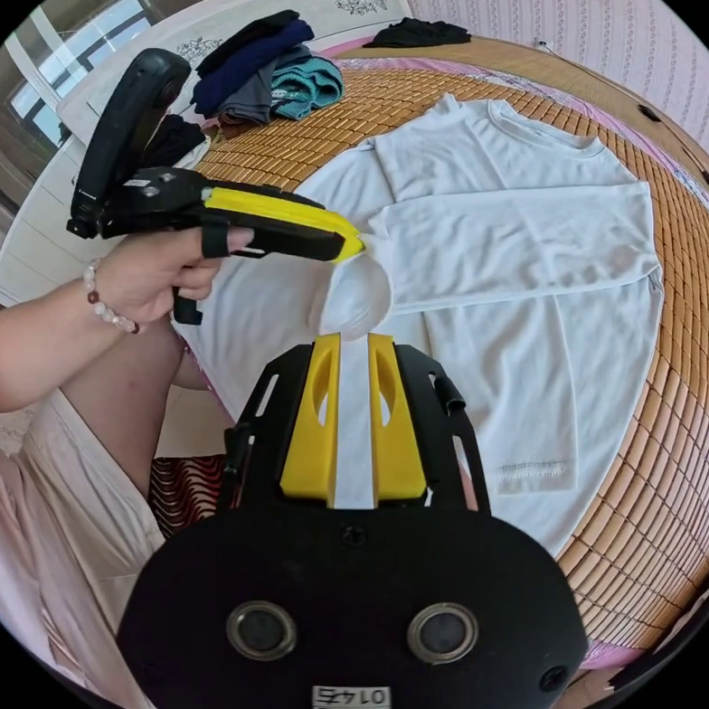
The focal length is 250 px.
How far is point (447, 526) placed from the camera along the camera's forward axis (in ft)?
0.15

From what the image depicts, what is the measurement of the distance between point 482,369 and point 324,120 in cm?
54.6

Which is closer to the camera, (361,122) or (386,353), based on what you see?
(386,353)

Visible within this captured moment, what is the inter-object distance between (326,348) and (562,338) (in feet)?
0.69

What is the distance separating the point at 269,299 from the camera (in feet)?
0.85

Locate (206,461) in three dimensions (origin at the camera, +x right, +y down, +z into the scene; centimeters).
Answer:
(-23.6, 17.6, 35.2)

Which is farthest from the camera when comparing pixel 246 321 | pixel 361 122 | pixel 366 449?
pixel 361 122

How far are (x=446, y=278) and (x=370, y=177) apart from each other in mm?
186

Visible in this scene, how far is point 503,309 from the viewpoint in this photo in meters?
0.20

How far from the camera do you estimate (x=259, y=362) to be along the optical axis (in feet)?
0.80

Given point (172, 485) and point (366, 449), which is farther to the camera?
point (172, 485)

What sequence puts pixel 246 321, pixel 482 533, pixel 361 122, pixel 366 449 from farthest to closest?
1. pixel 361 122
2. pixel 246 321
3. pixel 366 449
4. pixel 482 533

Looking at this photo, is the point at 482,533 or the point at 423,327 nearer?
the point at 482,533

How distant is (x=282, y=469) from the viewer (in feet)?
0.21

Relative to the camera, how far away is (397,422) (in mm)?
77

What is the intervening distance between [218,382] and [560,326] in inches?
13.73

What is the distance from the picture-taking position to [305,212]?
0.14m

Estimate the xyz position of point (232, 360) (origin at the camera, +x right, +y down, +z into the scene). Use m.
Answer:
(-0.130, 0.008, 0.255)

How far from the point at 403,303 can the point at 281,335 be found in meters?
0.12

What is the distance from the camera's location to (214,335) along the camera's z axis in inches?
10.58

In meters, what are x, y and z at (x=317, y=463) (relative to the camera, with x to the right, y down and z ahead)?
(-0.010, 0.030, 0.066)

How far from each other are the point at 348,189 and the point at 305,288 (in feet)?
0.51

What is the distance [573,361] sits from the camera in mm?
174
